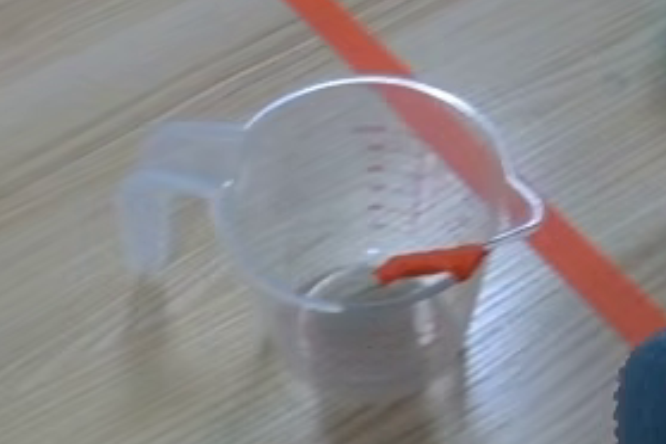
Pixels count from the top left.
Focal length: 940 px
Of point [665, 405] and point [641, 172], point [665, 405] is higher.
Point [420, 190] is 4.9 centimeters above the work surface.
